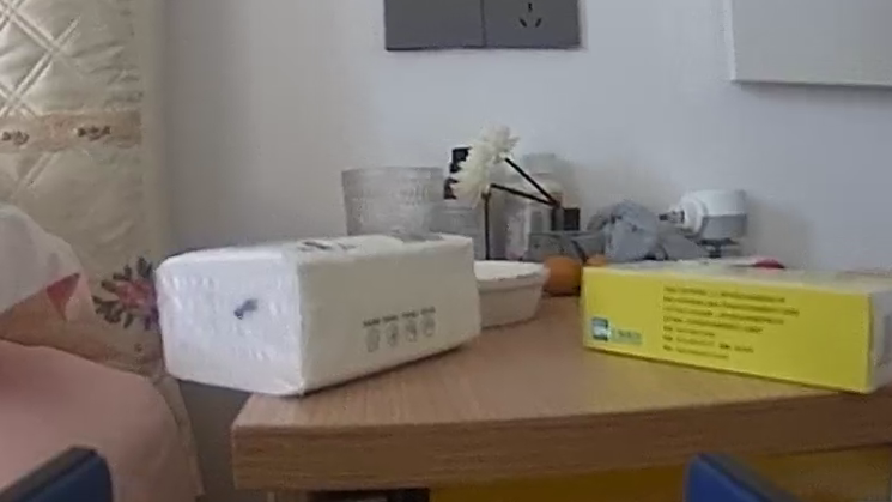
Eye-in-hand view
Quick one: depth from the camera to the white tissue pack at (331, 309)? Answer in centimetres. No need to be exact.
roughly 36 centimetres
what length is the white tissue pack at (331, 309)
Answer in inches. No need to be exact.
roughly 6 inches
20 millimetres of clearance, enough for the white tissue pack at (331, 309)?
no
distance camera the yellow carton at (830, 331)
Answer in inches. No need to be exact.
roughly 12 inches
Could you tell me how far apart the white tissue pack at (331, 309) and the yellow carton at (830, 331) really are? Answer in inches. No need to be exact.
roughly 8 inches
